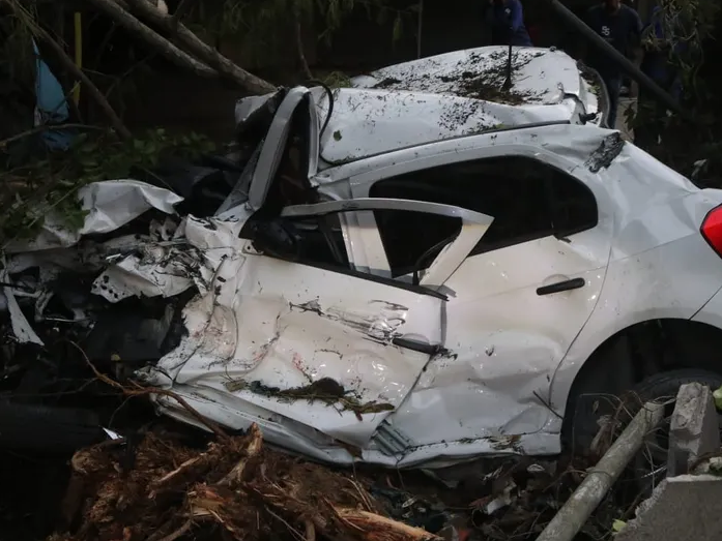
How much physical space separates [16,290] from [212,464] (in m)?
1.40

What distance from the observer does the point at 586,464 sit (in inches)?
149

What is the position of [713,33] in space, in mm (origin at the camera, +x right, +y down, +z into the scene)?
(2241, -1509, 5984)

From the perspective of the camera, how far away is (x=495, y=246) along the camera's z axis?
160 inches

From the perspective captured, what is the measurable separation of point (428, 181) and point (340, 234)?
1.47 ft

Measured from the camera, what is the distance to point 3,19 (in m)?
6.08

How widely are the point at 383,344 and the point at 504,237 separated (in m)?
0.70

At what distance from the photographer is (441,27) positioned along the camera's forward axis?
9932 mm

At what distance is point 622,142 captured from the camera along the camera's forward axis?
416cm

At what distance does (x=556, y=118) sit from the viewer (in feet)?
13.6

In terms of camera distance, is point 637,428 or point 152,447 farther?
point 152,447

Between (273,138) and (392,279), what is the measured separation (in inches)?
32.9

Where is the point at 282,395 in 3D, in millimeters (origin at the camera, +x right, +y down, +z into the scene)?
(-340, 541, 4092)

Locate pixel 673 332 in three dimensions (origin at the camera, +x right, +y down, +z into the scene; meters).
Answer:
(1.35, 0.27, 4.06)

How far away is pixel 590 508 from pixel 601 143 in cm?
190

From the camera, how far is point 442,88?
190 inches

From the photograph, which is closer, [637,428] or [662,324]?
[637,428]

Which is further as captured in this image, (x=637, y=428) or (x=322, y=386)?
(x=322, y=386)

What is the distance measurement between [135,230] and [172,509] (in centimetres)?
148

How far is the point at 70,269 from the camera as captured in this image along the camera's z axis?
4377 mm

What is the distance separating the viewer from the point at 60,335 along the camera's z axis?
4205 millimetres
